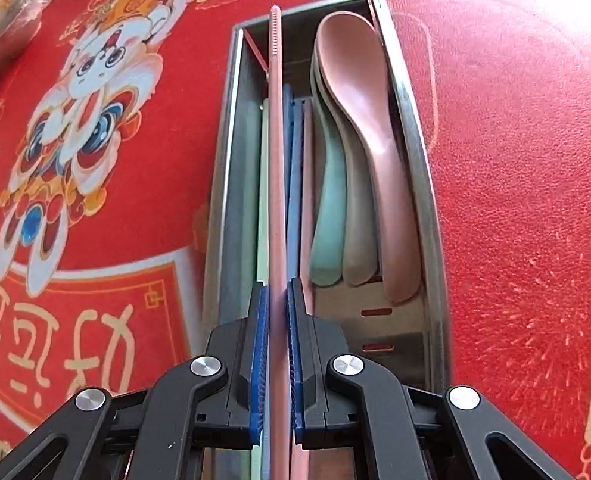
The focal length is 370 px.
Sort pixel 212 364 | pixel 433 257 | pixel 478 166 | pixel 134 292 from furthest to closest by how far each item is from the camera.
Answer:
pixel 134 292, pixel 478 166, pixel 433 257, pixel 212 364

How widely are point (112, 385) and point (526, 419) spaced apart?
226 mm

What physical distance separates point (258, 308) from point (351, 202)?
0.077 meters

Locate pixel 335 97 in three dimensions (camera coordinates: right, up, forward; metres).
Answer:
(0.020, 0.068, 0.167)

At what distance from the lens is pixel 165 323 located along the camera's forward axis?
0.198 m

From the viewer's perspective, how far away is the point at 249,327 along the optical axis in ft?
0.314

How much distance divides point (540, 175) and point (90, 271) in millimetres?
283

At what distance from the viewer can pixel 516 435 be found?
5.8cm

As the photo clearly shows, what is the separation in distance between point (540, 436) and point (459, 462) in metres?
0.111

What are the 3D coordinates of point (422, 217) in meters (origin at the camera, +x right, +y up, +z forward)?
(0.048, 0.008, 0.133)

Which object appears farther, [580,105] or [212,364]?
[580,105]

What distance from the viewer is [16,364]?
0.229 m

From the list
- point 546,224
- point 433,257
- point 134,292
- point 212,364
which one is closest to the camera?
point 212,364

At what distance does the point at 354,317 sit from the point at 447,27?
0.195 m

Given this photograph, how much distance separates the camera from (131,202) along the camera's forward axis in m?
0.236

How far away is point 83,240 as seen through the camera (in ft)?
0.790

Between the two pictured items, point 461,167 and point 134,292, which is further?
point 134,292

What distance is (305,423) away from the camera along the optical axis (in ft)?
0.227

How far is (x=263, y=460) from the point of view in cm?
15.2

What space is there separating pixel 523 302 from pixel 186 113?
24.2 centimetres

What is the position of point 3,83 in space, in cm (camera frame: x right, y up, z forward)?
(-50.0, 25.9, 44.1)

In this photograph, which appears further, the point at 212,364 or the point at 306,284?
the point at 306,284

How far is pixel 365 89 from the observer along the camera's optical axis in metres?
0.169
